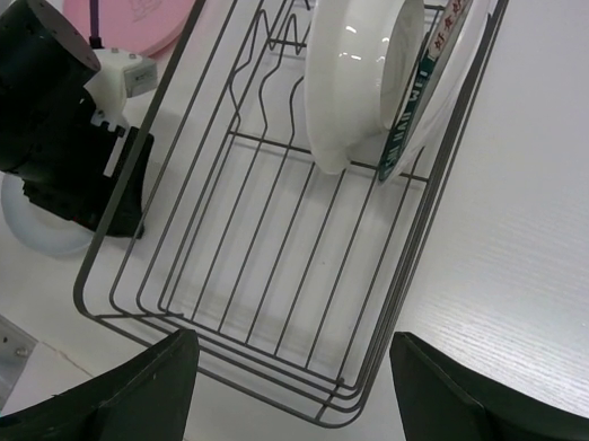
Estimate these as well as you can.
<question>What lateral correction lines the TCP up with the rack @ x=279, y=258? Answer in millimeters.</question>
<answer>left: 13</answer>
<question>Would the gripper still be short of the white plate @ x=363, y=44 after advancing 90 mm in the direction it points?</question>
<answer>Yes.</answer>
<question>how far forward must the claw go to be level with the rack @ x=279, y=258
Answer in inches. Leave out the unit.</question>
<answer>8.4</answer>
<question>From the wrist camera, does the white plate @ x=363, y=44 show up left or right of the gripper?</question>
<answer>right</answer>
